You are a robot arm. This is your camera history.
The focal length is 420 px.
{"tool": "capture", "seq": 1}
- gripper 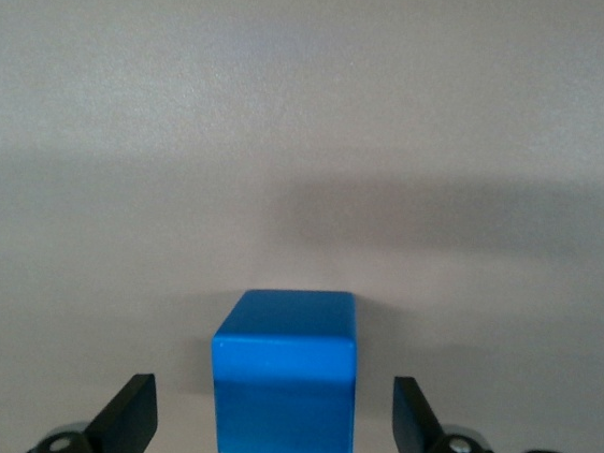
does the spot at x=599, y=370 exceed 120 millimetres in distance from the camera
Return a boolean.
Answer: true
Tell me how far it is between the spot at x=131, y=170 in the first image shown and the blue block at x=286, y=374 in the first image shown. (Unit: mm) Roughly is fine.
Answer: 111 millimetres
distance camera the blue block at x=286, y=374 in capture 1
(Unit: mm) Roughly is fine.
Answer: 137 millimetres
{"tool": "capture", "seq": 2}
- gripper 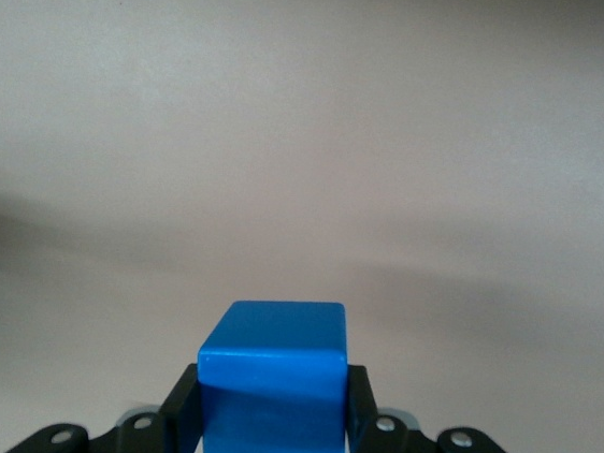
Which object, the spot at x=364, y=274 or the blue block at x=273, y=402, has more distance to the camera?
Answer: the spot at x=364, y=274
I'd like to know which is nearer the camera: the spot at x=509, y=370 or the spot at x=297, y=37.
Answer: the spot at x=297, y=37
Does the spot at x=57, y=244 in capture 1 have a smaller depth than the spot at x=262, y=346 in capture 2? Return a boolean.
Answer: false
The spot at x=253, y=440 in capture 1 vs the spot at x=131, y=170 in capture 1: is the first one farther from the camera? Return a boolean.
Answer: false
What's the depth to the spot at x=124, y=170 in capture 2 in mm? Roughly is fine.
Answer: 455 millimetres
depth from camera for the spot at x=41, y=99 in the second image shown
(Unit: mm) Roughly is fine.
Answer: 444 millimetres
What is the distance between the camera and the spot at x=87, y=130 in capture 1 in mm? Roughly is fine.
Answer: 181 millimetres
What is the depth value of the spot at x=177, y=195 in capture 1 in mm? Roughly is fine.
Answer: 182 millimetres
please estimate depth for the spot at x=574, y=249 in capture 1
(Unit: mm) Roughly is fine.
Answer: 169 millimetres
